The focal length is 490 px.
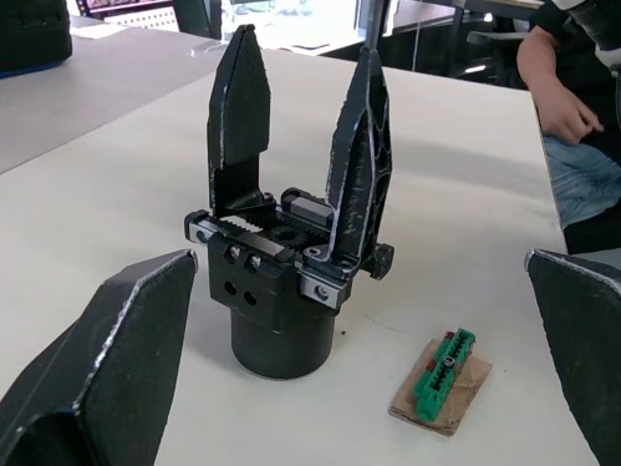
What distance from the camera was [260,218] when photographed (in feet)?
0.710

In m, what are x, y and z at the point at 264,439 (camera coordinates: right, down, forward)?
(-0.018, 0.081, 0.194)

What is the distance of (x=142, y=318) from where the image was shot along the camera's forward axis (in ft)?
0.247

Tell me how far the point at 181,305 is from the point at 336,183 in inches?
3.45

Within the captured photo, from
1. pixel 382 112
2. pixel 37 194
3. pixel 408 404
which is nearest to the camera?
pixel 382 112

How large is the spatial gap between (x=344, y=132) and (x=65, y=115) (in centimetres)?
38.8

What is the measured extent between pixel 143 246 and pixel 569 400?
0.257m

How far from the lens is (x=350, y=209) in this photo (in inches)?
6.89

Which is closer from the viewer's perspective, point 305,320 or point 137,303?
point 137,303

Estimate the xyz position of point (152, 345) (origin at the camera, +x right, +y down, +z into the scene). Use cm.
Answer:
(-2.5, 1.8, 7.9)

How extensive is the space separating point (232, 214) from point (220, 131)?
3.8 centimetres

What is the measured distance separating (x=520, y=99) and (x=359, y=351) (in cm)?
50.9

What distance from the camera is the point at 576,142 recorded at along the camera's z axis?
949mm

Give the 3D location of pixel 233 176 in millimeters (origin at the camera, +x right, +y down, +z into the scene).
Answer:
(-32, -23, 203)

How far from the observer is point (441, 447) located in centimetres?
19.6

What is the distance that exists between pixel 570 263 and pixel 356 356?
159mm

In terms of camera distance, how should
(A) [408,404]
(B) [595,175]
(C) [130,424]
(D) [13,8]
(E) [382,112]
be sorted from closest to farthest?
(C) [130,424] < (E) [382,112] < (A) [408,404] < (D) [13,8] < (B) [595,175]

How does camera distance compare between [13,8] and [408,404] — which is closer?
[408,404]

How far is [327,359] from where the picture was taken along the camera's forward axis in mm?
231

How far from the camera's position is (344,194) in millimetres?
170

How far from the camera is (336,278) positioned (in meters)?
0.181

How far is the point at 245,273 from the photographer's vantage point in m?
0.183
